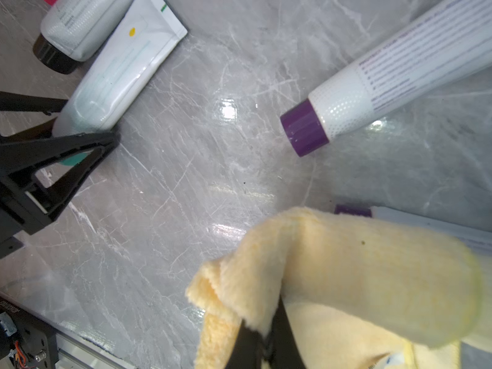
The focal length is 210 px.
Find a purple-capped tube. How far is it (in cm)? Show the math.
Pixel: (424, 63)
Endpoints: (407, 26), (435, 87)
Apparent size = √((435 - 407)² + (87 - 26)²) = 67 px
Actual size ≈ 2.9 cm
Depth = focal length · actual size / apparent size = 210 · 2.9 / 67 = 9.1 cm
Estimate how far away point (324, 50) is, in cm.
12.9
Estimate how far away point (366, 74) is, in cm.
10.0
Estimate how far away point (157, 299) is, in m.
0.212
